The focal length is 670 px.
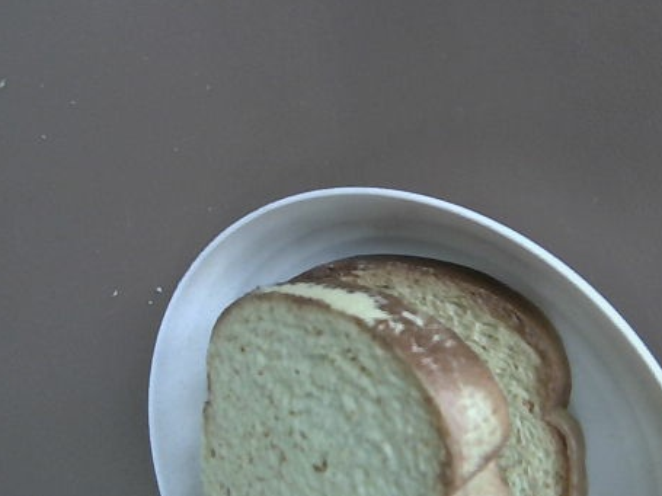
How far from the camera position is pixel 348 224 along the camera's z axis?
8.46 inches

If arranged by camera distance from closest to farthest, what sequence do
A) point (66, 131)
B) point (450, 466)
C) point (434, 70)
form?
point (450, 466), point (434, 70), point (66, 131)

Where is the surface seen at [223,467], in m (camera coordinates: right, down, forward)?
(-0.028, 0.058, 0.181)

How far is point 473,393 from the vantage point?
0.136m

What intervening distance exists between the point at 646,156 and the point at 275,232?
0.380ft

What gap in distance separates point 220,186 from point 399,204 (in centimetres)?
9.5

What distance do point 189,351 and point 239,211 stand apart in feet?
0.183

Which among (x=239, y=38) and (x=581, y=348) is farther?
(x=239, y=38)

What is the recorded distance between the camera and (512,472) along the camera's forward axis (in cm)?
19.2

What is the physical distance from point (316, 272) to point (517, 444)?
0.259 feet

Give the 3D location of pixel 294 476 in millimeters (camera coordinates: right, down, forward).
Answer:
(-8, 54, 160)

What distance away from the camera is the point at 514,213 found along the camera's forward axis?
0.200 meters

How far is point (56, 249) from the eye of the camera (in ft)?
1.075

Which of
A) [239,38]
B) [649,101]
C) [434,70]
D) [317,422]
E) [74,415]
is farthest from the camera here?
[74,415]

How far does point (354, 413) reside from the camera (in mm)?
145

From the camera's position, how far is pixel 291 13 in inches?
9.13

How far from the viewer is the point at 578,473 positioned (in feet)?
0.612

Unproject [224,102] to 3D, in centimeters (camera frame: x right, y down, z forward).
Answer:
(-3.9, -5.4, 25.5)

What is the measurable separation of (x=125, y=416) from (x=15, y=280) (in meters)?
0.093

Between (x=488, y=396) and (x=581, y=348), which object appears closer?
(x=488, y=396)

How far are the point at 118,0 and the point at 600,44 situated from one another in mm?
190

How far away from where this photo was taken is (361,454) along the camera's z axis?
0.144m

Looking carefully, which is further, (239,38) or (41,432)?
(41,432)
